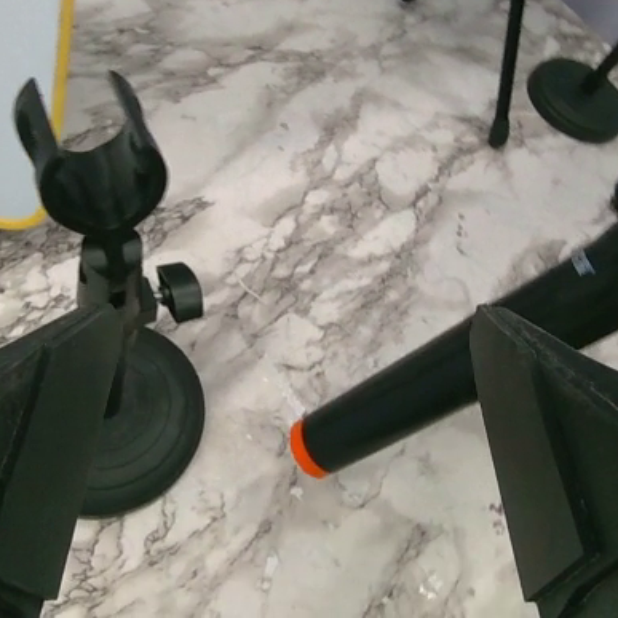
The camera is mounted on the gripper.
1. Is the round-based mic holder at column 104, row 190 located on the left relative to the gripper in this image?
Yes
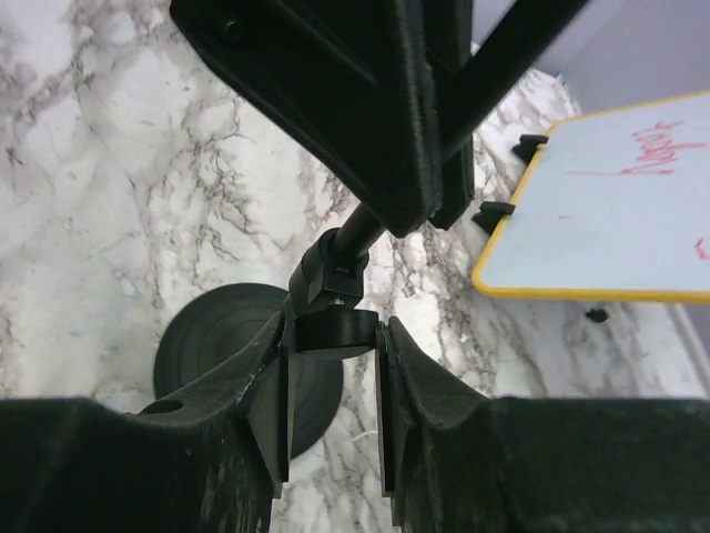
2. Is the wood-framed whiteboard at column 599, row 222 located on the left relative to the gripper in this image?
No
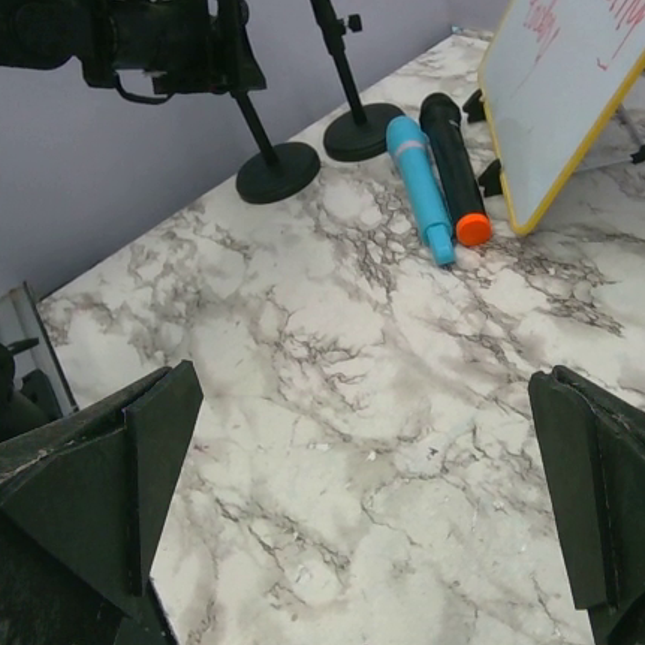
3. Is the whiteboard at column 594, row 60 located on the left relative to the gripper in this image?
No
